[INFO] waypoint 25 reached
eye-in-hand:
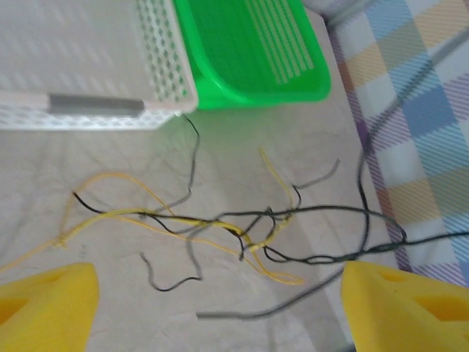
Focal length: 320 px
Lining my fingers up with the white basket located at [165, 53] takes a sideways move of 6.0 centimeters left.
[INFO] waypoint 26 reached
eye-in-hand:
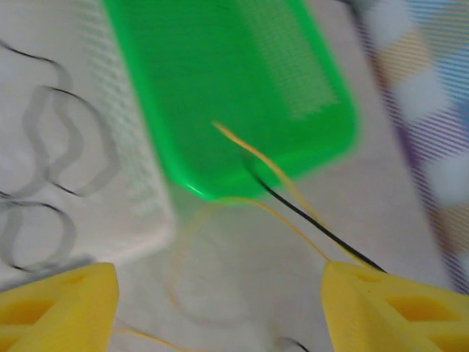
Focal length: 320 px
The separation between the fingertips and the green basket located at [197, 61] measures 36.2 centimeters.
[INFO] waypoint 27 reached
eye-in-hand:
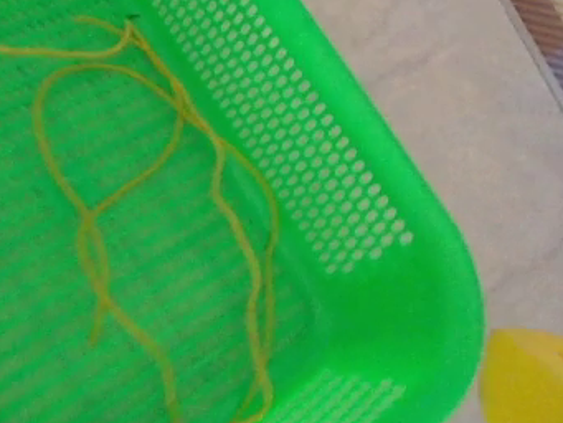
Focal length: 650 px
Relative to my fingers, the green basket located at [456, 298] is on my right.
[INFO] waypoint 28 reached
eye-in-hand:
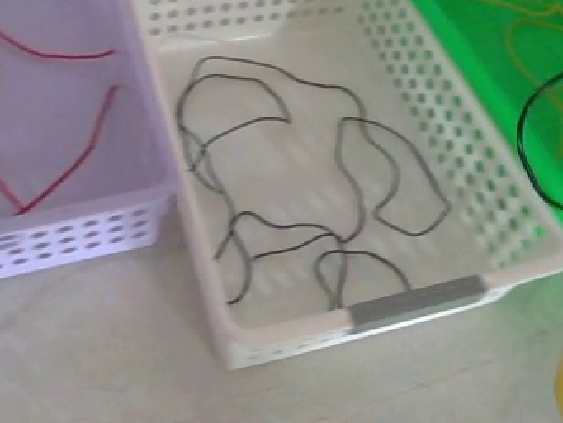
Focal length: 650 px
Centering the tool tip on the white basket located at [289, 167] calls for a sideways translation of 4.7 centimeters right.
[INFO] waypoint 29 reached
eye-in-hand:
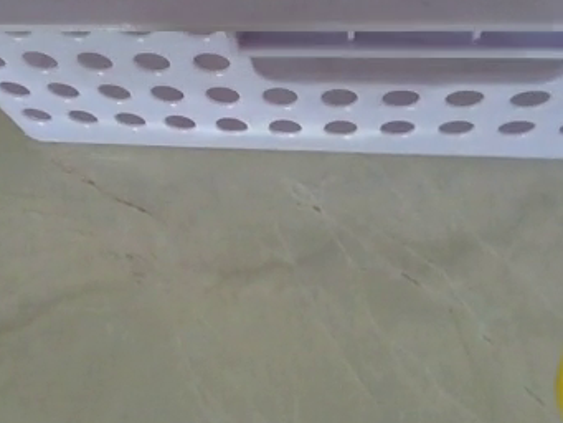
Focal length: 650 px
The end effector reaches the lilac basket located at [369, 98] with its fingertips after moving 3.4 centimeters right, 0.8 centimeters up and 7.4 centimeters forward.
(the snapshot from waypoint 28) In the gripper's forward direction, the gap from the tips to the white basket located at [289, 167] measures 34.8 centimeters.
